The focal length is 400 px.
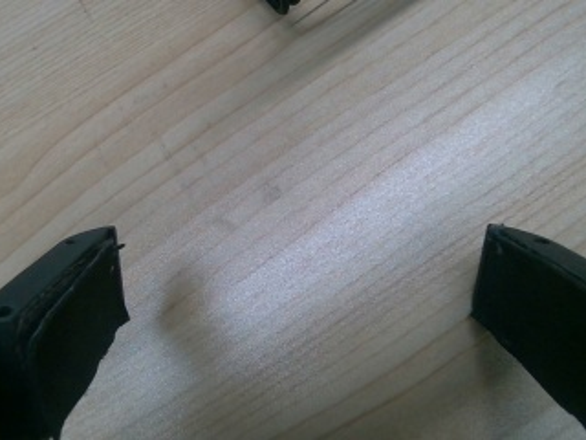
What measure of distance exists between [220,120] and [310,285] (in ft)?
0.193

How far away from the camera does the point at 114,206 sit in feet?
0.395

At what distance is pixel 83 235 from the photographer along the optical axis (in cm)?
7.9

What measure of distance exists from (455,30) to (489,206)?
5.7 cm

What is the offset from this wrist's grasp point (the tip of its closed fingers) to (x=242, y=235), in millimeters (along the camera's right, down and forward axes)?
(-13, -3, 1)

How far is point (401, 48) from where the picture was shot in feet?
0.416

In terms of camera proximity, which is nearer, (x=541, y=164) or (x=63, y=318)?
(x=63, y=318)

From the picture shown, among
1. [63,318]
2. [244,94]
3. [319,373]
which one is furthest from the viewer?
[244,94]

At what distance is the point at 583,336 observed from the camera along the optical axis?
0.225 feet

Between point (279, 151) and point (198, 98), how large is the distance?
34 mm

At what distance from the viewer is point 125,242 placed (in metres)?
0.117

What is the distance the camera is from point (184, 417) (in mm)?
103

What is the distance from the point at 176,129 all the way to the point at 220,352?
71 millimetres

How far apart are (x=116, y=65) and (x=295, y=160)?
7.5 cm

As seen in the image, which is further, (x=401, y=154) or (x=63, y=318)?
(x=401, y=154)

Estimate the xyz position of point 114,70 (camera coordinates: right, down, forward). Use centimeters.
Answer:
(-6.3, -5.3, 13.4)

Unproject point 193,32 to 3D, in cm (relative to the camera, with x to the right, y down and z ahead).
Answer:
(-3.5, -6.5, 13.6)

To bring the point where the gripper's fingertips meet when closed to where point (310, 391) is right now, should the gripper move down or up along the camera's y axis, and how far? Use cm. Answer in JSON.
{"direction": "down", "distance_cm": 3.6}

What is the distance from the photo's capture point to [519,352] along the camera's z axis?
0.082m

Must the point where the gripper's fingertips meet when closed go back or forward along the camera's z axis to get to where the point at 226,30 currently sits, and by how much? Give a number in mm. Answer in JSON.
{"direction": "forward", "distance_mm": 20}

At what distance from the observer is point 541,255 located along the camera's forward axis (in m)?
0.075

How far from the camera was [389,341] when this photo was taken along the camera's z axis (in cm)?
10.5

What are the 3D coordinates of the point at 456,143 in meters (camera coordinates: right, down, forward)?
(0.046, -0.022, 0.118)

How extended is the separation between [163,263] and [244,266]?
2.4 cm

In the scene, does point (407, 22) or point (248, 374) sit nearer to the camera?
point (248, 374)

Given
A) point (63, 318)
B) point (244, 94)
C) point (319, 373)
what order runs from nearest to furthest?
point (63, 318), point (319, 373), point (244, 94)

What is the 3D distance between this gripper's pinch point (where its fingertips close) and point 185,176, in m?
0.039
